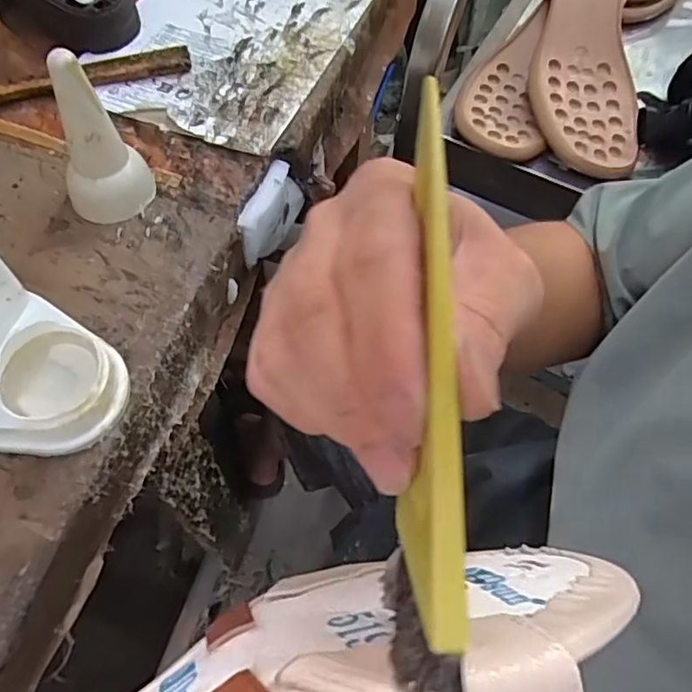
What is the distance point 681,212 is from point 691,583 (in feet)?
0.559

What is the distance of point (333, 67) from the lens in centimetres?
58.3

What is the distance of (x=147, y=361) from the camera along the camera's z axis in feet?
1.430

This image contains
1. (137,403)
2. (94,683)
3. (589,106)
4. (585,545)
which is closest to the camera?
(585,545)

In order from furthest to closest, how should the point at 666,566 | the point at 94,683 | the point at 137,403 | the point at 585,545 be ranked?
the point at 94,683
the point at 137,403
the point at 585,545
the point at 666,566

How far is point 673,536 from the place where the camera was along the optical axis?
27.2 cm

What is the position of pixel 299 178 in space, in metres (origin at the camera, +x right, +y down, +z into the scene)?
(-0.047, -0.168, 0.571)

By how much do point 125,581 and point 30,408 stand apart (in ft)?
2.234

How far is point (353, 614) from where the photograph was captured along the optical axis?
0.158 metres

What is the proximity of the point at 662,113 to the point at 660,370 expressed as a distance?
28.7 centimetres

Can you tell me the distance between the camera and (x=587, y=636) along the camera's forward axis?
14.5 centimetres

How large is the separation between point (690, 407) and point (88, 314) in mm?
392

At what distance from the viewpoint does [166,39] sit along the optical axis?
595mm

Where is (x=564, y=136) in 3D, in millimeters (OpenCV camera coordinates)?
(178, -174, 480)

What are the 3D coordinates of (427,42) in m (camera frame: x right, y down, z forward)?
(0.068, -0.261, 0.487)

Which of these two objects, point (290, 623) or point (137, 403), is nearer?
point (290, 623)

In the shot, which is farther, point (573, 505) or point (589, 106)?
point (589, 106)

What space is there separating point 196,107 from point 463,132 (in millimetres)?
251

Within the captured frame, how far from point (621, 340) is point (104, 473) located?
0.332m

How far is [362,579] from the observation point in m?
0.187

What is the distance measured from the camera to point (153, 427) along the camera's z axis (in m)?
0.463

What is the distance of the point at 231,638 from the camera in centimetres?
15.7
